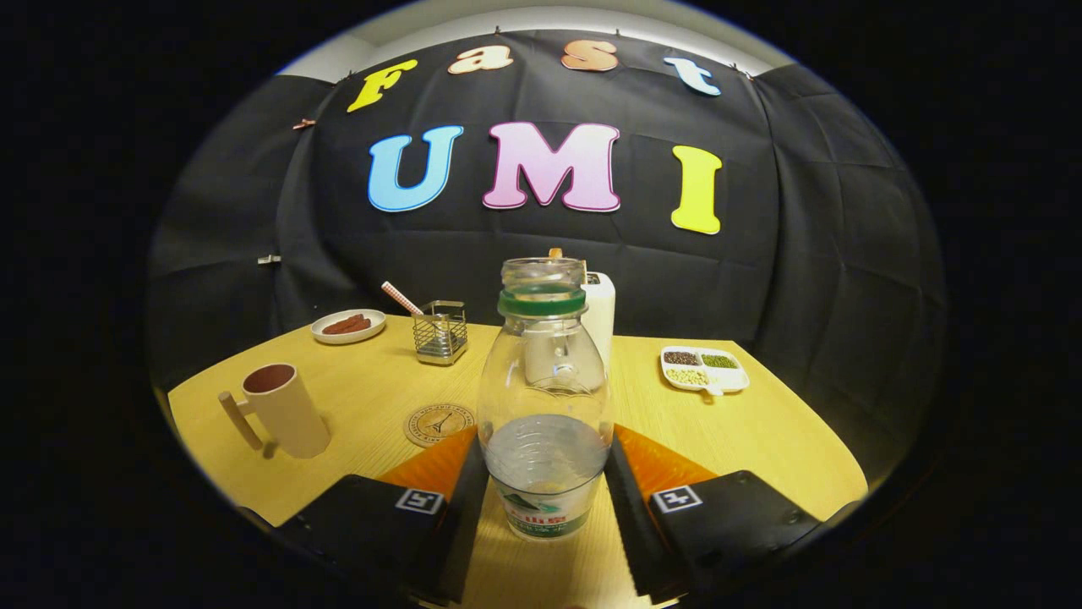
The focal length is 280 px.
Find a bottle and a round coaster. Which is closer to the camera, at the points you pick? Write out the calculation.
Bottle: at (543, 400), depth: about 9.7 cm
Round coaster: at (437, 421), depth: about 29.6 cm
Depths: 9.7 < 29.6
Answer: bottle
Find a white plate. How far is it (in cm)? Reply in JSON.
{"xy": [336, 339], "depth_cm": 48.1}
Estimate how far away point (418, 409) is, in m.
0.315
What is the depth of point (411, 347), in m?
0.520
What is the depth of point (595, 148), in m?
0.582
